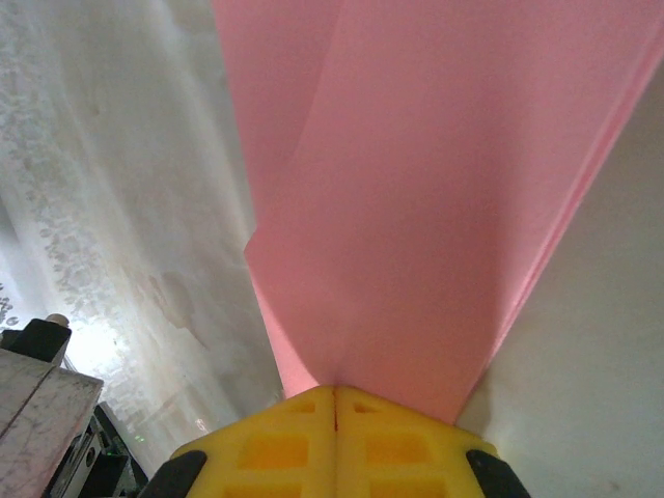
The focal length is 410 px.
camera to the broad pink paper at 415,187 distance pls
(Unit: m) 0.059
camera to the surface at 323,400 distance pls
(Unit: m) 0.081
camera to the surface at 241,192 distance pls
(Unit: m) 0.095
camera to the surface at 168,358 distance pls
(Unit: m) 0.193
camera to the surface at 286,421 distance pls
(Unit: m) 0.073
camera to the surface at 416,385 distance pls
(Unit: m) 0.073
